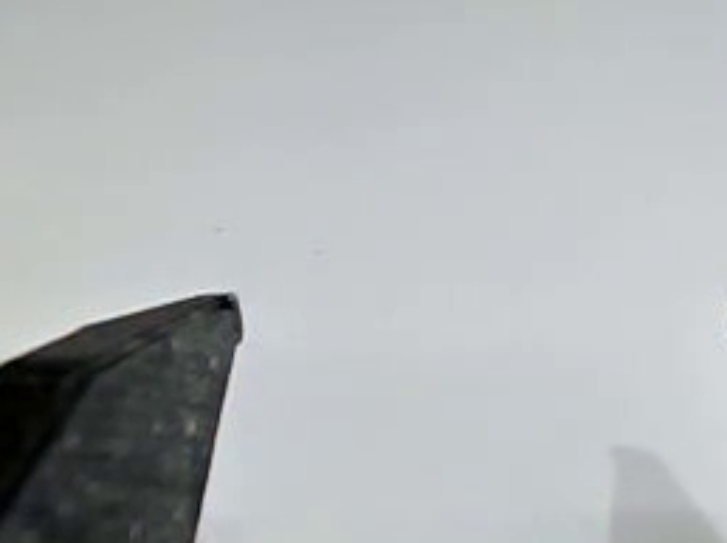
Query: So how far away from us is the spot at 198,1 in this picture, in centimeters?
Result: The depth of the spot at 198,1 is 29.9 cm.
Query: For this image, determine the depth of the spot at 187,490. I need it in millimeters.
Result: The range from the camera to the spot at 187,490 is 95 mm.
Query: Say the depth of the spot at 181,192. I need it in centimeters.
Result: The spot at 181,192 has a depth from the camera of 20.0 cm.
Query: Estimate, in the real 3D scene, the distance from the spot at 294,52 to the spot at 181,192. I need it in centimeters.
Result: The distance from the spot at 294,52 to the spot at 181,192 is 7.5 cm.
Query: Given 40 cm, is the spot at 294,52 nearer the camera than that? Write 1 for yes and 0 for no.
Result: 1
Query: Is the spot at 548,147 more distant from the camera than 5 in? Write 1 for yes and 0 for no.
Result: 1
